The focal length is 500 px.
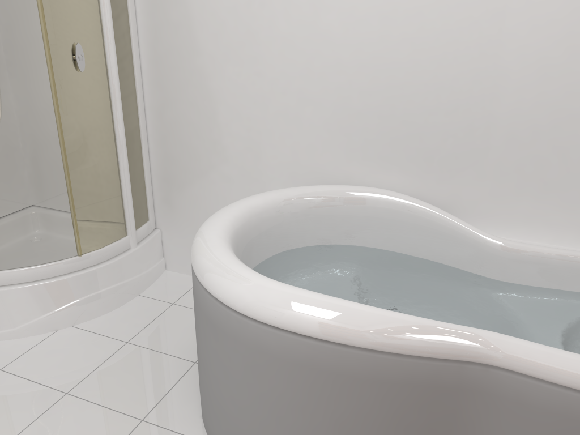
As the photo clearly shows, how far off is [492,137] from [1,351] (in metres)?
2.10

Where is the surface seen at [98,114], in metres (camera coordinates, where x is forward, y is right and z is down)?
(2.09, -0.80, -0.43)

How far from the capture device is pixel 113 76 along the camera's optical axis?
211 cm

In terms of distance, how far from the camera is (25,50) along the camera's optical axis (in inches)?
100

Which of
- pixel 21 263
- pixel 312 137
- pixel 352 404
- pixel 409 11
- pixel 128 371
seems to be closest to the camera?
pixel 352 404

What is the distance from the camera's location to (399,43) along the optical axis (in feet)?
6.13

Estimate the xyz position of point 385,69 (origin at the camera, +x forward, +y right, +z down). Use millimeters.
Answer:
(1919, 365, -564)

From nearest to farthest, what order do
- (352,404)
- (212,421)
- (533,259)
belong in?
(352,404) → (212,421) → (533,259)

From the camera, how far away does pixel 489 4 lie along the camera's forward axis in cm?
171

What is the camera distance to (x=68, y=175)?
6.68ft

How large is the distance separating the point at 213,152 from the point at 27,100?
1126 millimetres

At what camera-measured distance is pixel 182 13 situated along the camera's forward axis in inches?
85.0

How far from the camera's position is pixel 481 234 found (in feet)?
5.78

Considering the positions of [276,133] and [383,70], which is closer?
[383,70]

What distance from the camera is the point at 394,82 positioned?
1.92 meters

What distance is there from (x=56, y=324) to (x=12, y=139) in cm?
116

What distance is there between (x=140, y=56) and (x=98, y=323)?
123cm

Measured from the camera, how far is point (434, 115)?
6.25 feet

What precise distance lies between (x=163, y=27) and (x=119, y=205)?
2.68 feet

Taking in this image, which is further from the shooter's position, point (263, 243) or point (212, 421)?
point (263, 243)

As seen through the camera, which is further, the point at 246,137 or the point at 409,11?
the point at 246,137

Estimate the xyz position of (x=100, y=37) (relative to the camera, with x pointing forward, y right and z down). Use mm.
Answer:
(2033, -767, -728)

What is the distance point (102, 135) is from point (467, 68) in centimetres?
148
